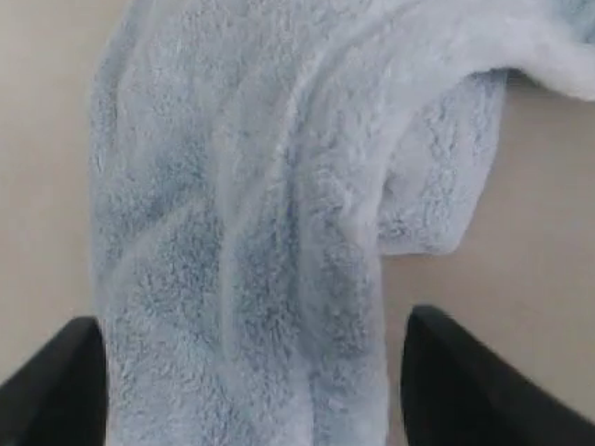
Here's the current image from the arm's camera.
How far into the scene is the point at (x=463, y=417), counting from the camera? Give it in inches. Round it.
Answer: 4
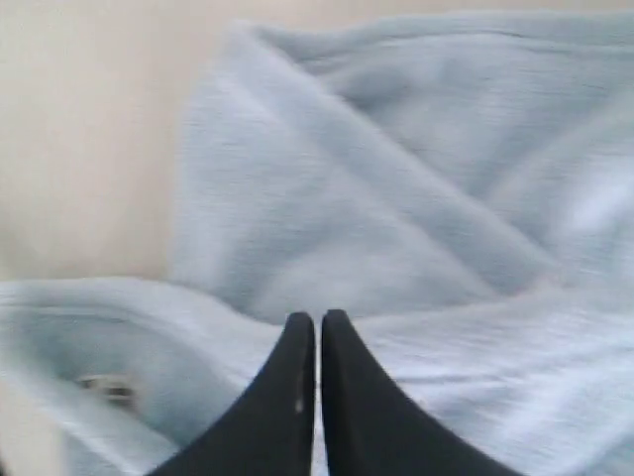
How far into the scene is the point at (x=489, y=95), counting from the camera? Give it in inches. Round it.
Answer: 9
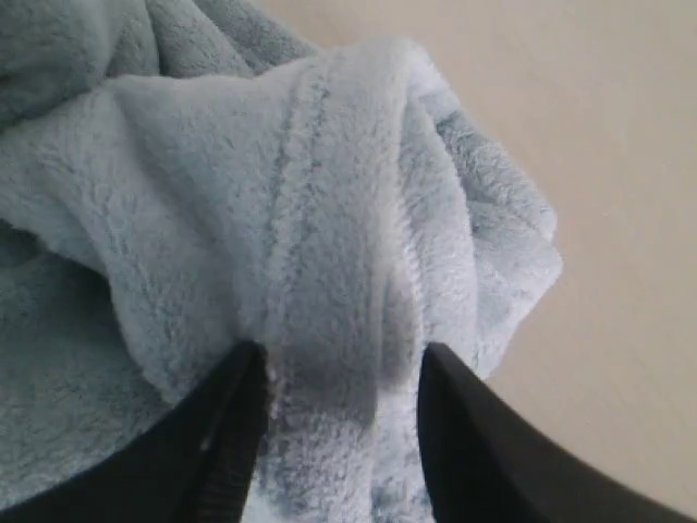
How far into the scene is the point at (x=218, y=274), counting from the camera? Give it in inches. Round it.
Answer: 5
